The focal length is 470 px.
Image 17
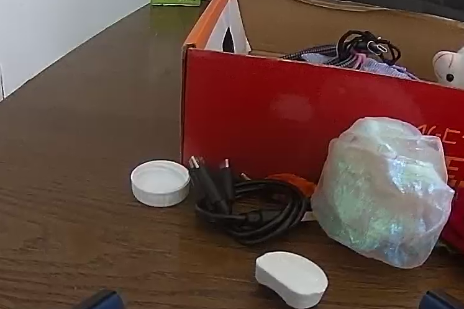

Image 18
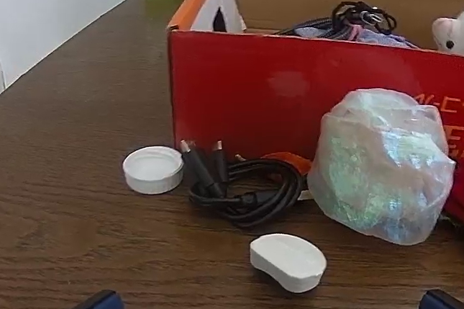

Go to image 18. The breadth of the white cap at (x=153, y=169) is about 1.2 inches.
